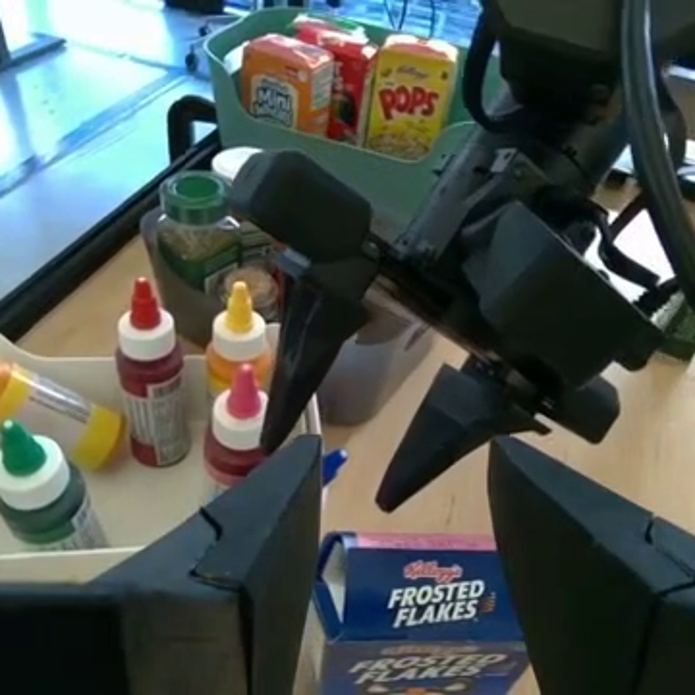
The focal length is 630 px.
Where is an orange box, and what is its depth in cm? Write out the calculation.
Position in the image: (286, 66)
Opposite edges: (243, 71), (331, 93)
Size in pixels = √((331 − 243)² + (93 − 71)²) = 91 px
Actual size ≈ 8.1 cm
Depth = focal length × actual size / size in pixels = 630 × 8.1 / 91 = 56.1 cm
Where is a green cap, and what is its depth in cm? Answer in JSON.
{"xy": [192, 192], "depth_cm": 39.6}
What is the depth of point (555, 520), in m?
0.078
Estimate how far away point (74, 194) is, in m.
2.064
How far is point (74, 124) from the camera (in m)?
2.401
